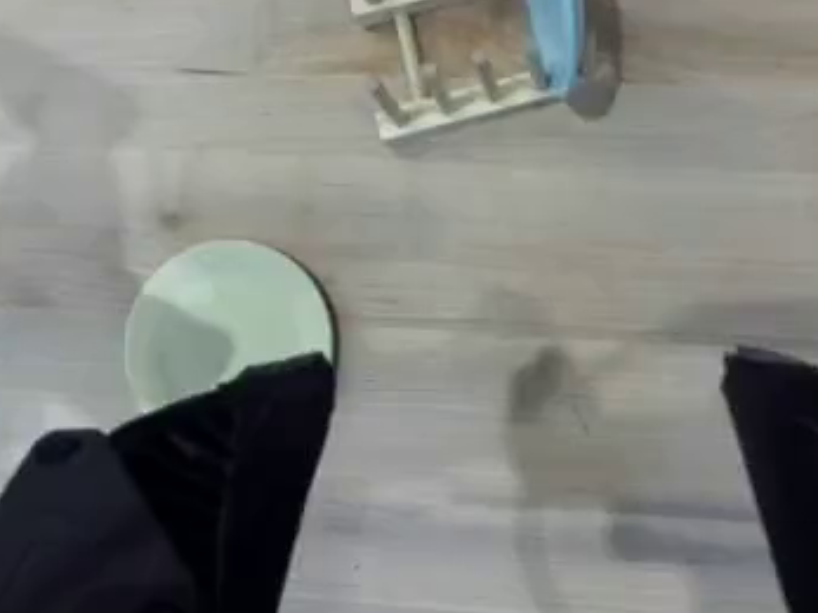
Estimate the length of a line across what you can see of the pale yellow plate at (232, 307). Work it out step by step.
True size: about 11.1 cm
Opposite edges: (126, 340), (317, 287)
Apparent size = sqrt((317 - 126)^2 + (340 - 287)^2) = 198 px
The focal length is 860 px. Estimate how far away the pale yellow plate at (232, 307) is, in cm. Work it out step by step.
Distance = focal length * true size / apparent size = 860 * 11.1 / 198 = 48.2 cm
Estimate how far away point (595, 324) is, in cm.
44.9
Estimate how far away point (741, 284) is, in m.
0.443
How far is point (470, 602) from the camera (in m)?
0.446
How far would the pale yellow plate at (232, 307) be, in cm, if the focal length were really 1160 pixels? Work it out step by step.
Distance = focal length * true size / apparent size = 1160 * 11.1 / 198 = 65.0 cm
